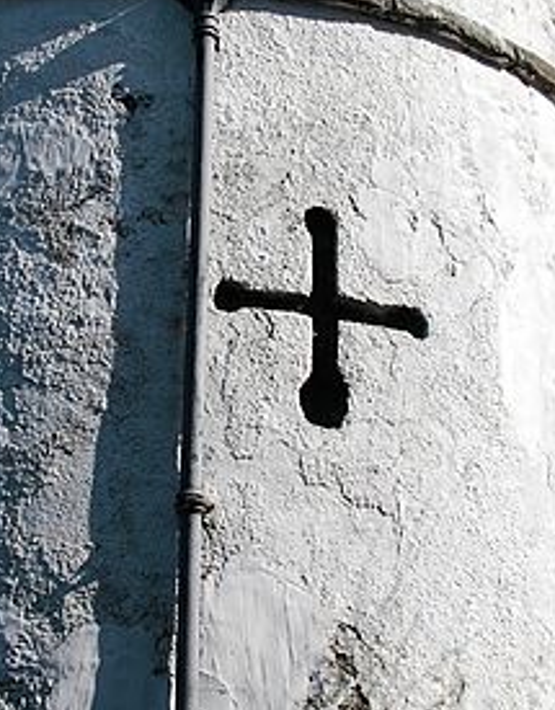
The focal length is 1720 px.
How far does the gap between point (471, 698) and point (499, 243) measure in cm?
177

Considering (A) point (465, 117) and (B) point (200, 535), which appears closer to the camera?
(B) point (200, 535)

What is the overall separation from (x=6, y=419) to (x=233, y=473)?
798 millimetres

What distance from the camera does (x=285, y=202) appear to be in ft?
20.4

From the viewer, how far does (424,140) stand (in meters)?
6.57

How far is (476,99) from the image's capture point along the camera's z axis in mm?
6832

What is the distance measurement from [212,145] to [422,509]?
1.49 m

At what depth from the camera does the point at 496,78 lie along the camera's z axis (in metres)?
6.97

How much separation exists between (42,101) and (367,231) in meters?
1.29

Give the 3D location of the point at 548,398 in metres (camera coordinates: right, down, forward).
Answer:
(1.03, 0.17, 6.62)

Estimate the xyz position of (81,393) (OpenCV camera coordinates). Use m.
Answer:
(-0.67, 0.13, 5.86)

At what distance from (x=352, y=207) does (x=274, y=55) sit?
662 millimetres

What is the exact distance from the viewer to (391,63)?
6.62m

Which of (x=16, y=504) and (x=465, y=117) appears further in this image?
(x=465, y=117)

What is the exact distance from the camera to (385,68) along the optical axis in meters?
6.60

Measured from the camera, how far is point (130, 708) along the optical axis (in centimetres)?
547

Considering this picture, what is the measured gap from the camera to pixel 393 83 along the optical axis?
6.58 meters

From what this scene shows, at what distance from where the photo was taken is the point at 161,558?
5.62 m

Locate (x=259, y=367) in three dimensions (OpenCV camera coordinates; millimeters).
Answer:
(-62, 43, 5925)

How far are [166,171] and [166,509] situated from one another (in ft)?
4.14
